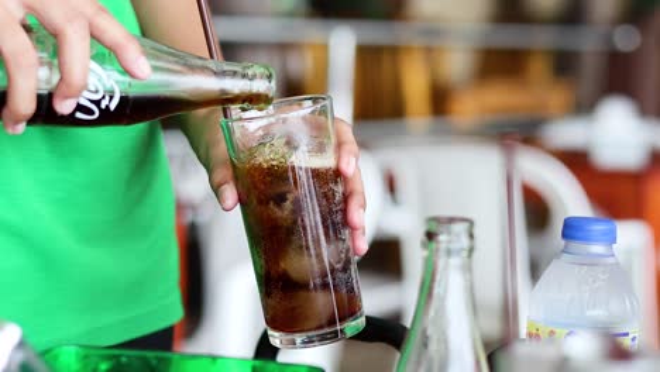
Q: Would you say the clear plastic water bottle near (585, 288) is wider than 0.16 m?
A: No.
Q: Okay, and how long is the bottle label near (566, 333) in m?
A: 0.062 m.
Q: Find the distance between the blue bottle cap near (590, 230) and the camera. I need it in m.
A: 0.824 m.
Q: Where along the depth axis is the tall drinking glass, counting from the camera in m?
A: 0.839 m.
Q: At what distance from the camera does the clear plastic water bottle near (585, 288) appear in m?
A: 0.843 m.
